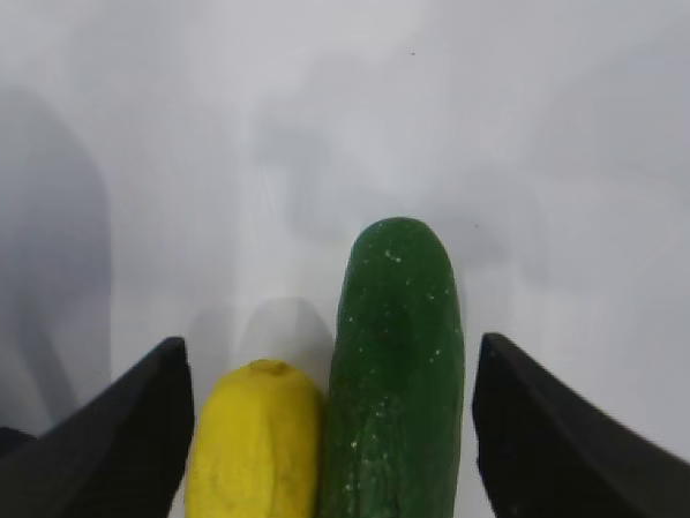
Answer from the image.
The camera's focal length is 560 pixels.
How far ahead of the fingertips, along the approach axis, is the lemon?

approximately 2.6cm

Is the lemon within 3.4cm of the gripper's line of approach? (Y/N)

N

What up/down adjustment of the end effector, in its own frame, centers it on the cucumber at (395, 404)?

down 3.1cm

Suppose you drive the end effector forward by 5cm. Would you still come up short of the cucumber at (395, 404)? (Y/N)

N

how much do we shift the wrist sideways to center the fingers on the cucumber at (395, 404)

right 1.9cm

